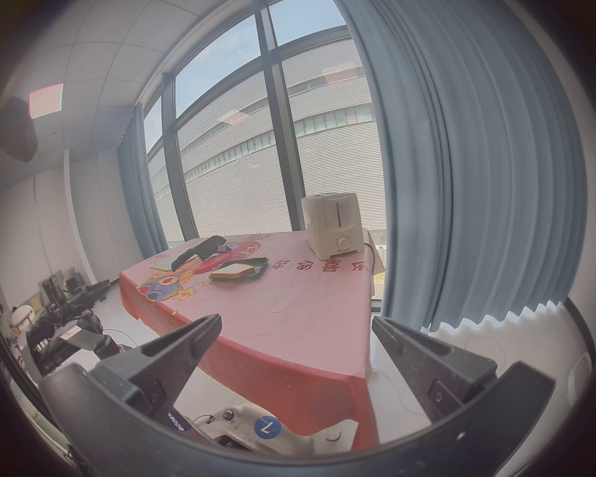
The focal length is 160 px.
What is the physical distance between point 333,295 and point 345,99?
3.390 feet

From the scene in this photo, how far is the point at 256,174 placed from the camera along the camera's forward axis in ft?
3.71

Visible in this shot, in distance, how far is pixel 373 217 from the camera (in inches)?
35.61

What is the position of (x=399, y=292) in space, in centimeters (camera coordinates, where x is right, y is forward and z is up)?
(53.9, 74.6, -28.8)

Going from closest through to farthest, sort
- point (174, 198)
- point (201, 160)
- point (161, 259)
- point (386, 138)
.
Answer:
point (386, 138)
point (161, 259)
point (201, 160)
point (174, 198)

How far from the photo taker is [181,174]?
5.110 feet

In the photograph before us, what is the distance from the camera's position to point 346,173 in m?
0.88

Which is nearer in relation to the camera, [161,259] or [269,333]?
[269,333]

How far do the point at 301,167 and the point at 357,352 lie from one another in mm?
1017

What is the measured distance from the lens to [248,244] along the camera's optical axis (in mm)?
683

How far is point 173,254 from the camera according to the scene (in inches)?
28.68

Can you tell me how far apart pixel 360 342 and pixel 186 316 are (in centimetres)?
30.9

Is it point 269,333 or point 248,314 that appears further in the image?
point 248,314

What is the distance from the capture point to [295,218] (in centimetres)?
103.7

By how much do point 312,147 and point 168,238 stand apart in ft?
8.09

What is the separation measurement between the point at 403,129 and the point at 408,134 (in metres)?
0.03

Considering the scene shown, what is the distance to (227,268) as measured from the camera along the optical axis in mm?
414

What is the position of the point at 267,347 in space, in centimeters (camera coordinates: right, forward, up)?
(-4.0, 18.2, -14.2)

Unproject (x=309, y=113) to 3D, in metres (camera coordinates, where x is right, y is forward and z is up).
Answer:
(0.070, 0.835, 0.768)

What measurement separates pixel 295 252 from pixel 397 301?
682 mm

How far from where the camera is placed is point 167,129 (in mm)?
1327

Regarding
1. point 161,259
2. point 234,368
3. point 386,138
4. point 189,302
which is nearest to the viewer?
point 234,368

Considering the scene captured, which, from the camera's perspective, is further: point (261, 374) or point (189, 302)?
point (189, 302)
